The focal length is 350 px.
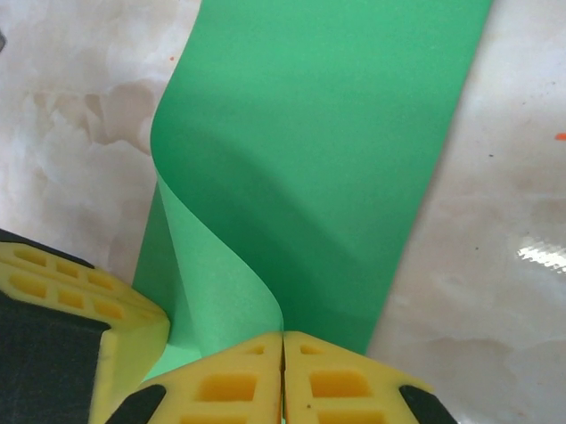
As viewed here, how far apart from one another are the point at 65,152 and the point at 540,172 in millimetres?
178

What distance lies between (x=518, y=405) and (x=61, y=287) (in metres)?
0.13

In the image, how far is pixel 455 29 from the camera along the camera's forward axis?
95 mm

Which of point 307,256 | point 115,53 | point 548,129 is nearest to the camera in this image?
point 548,129

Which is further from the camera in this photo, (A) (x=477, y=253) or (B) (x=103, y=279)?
(B) (x=103, y=279)

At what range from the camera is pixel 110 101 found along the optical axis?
0.15 metres

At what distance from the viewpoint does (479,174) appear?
94 millimetres

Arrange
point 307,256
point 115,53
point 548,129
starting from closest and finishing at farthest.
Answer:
point 548,129 < point 307,256 < point 115,53

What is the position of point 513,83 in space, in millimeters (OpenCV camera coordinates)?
(60, -33, 90)

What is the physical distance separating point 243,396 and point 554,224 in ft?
0.28

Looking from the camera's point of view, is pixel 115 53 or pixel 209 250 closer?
pixel 209 250

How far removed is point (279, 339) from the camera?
0.08m

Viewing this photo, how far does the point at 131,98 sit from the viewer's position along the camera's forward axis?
0.14 m

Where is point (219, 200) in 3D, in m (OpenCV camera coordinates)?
(-0.023, -0.004, 0.126)

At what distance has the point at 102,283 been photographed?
129 mm

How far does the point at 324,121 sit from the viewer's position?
11.0cm

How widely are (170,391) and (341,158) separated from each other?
77 millimetres

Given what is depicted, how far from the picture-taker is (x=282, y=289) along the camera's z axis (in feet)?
0.38

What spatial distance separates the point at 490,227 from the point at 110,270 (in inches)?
5.54

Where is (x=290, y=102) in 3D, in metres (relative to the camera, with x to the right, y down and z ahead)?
(0.002, -0.036, 0.115)

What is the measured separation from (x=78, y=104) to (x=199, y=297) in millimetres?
102

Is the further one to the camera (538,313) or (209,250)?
(209,250)

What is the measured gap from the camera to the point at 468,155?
95 millimetres
